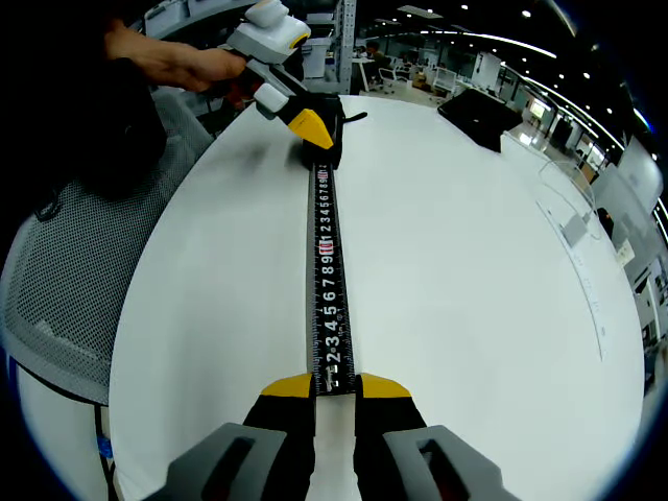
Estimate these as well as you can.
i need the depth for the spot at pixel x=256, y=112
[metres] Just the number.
0.392
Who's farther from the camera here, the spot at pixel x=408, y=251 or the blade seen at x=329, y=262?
spot at pixel x=408, y=251
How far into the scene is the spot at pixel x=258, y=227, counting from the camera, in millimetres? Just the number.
191
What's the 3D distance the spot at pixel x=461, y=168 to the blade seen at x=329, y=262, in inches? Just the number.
11.0
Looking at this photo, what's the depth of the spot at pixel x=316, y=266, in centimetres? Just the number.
15.2
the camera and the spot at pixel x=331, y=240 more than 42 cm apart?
No.
